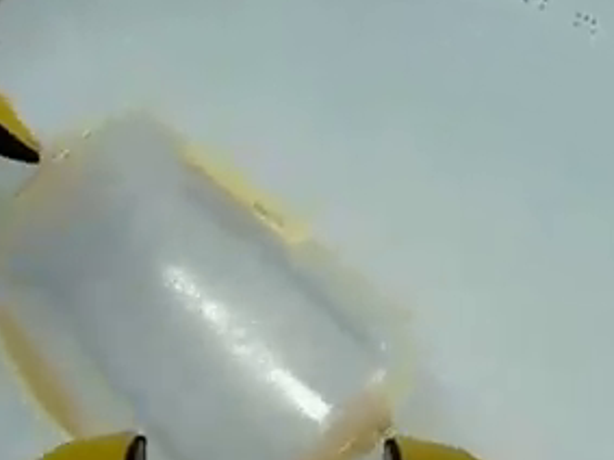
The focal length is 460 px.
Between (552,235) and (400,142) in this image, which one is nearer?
(552,235)

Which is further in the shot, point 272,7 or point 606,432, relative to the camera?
point 272,7

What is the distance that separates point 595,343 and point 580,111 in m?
0.14

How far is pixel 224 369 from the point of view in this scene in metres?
0.21

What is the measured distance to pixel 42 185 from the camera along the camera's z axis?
281 millimetres

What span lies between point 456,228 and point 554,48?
0.17 meters

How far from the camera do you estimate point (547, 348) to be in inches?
7.61

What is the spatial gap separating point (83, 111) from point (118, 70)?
0.147 ft

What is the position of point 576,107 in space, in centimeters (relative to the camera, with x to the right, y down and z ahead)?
(17.4, -7.6, 24.9)

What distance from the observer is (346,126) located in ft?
0.87

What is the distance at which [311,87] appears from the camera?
0.28 m

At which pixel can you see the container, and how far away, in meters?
(187, 326), 0.222 meters

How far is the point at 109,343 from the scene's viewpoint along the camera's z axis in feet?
0.73

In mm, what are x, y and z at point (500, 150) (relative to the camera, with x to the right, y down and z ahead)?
(111, -44, 243)

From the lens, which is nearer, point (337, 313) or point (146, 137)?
point (337, 313)

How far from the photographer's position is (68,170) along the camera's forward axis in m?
0.28

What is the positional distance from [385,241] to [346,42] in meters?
0.15

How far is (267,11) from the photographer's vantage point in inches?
12.77
